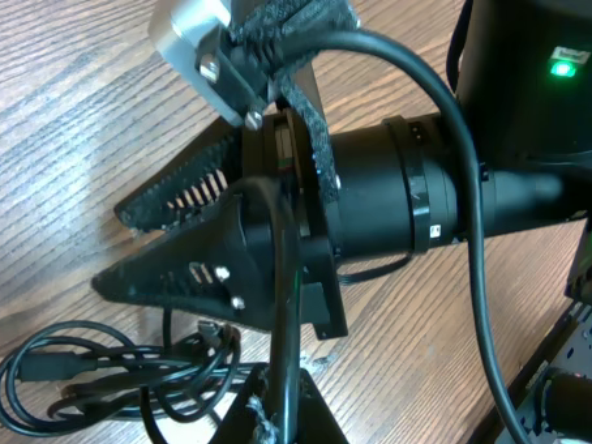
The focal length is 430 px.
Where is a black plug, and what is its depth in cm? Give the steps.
Pixel: (46, 366)
Edge pixels: (20, 367), (97, 367)
Apparent size = 97 − 20 = 77 px
True size ≈ 4.5 cm
Depth = focal length × true size ÷ apparent size = 430 × 4.5 ÷ 77 = 25.1 cm
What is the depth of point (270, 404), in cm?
7.2
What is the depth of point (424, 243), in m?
0.17
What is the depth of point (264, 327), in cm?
17.6
